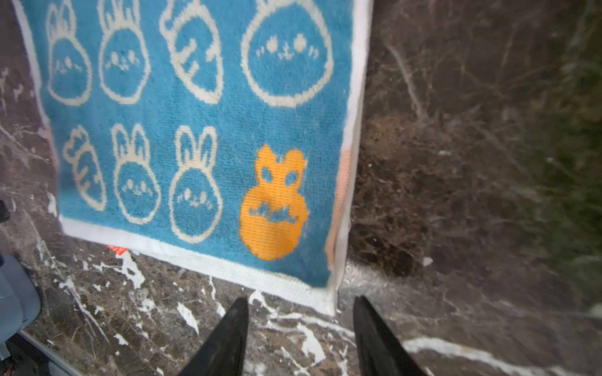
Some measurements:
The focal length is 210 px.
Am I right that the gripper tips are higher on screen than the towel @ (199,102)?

No.

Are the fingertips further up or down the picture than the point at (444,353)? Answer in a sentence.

In the picture, the fingertips appear further up.

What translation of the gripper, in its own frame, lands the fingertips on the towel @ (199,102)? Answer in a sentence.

The TCP reaches the towel @ (199,102) after a tool-frame translation of 5.6 centimeters to the left, 7.4 centimeters up and 6.8 centimeters forward.

